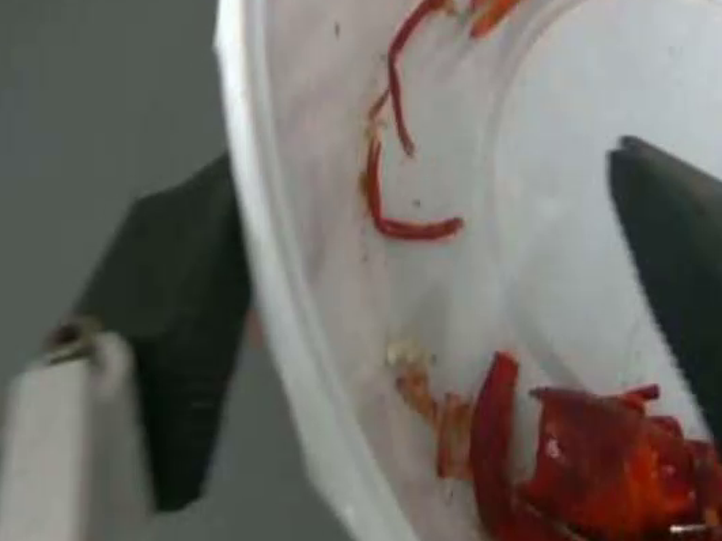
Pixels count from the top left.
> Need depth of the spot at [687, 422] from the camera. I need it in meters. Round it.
0.18 m from the camera.
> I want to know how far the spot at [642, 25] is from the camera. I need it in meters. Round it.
It's about 0.21 m away.
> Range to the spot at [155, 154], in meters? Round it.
The spot at [155, 154] sits about 0.20 m away.
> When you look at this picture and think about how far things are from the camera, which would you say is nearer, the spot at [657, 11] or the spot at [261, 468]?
The spot at [261, 468] is the nearer one.
